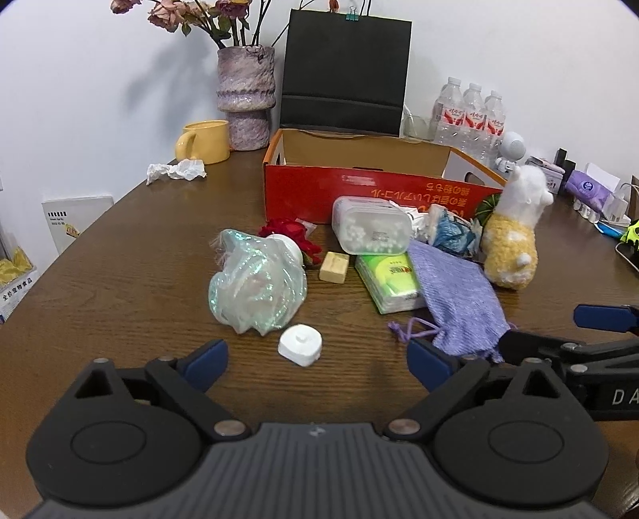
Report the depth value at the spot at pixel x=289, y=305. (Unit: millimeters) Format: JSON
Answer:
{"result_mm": 204}
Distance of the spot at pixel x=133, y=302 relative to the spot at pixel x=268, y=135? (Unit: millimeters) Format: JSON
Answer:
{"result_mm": 549}
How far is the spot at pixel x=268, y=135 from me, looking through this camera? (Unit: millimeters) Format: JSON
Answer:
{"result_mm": 654}
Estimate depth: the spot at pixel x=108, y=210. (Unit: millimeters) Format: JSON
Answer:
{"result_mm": 371}
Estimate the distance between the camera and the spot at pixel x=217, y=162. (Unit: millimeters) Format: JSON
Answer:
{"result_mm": 549}
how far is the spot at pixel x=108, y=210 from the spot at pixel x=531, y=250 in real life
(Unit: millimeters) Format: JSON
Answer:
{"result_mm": 552}
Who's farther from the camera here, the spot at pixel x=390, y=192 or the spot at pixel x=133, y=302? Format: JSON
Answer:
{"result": "spot at pixel x=390, y=192"}
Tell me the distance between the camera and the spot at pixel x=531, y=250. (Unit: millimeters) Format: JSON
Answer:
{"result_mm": 239}
